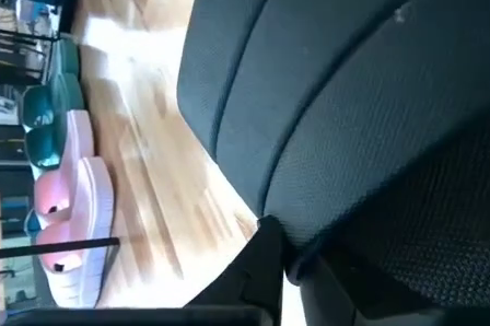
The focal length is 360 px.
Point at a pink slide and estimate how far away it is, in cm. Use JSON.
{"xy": [54, 189], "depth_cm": 52.0}
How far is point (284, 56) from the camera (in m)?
0.10
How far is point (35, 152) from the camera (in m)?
0.59
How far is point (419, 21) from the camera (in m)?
0.07
